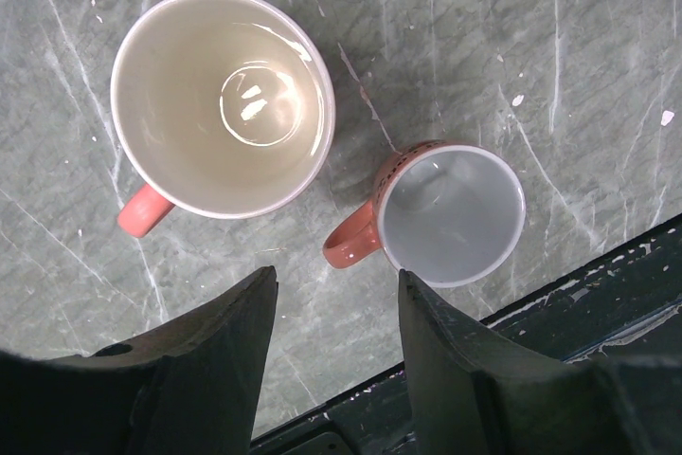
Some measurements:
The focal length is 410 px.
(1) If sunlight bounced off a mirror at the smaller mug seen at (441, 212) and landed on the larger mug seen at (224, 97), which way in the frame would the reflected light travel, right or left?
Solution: left
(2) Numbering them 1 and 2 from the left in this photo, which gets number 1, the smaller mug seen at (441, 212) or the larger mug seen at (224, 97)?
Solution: the larger mug
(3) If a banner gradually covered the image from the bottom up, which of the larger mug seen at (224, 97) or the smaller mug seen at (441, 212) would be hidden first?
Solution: the smaller mug
